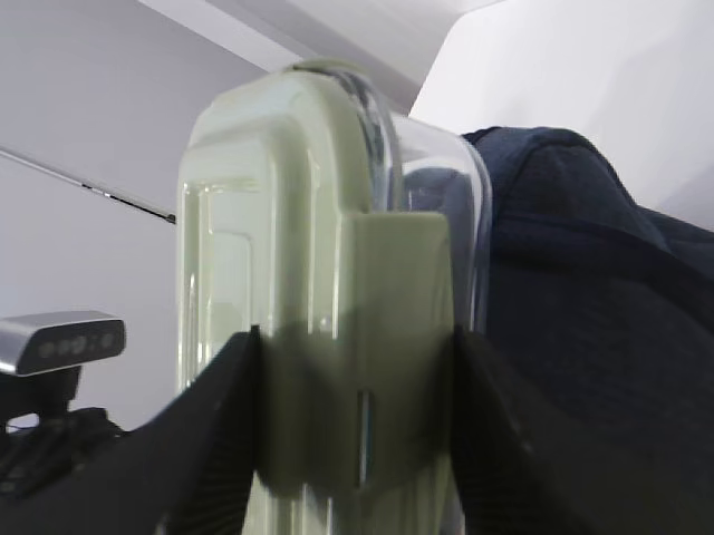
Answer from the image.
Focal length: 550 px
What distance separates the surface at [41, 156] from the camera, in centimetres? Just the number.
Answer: 104.9
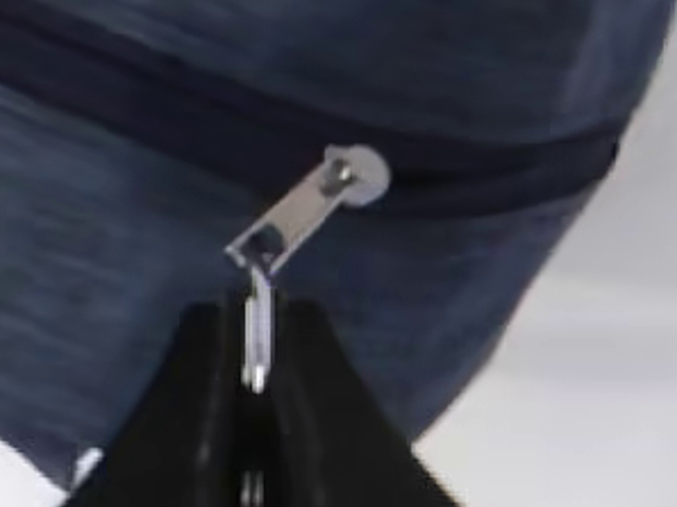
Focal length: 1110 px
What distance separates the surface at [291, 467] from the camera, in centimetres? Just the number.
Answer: 8.6
